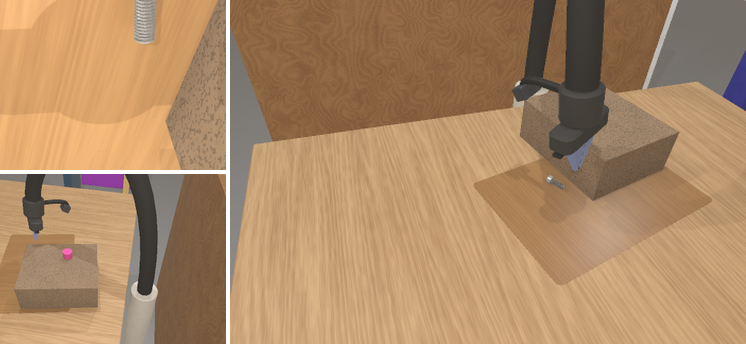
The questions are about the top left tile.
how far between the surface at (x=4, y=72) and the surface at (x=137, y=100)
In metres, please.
It comes to 0.071 metres.
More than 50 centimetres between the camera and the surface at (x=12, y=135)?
No
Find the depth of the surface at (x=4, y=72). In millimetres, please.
About 202 millimetres from the camera.
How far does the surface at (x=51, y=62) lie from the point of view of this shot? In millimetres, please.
202 millimetres or so.
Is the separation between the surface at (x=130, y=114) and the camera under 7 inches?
No
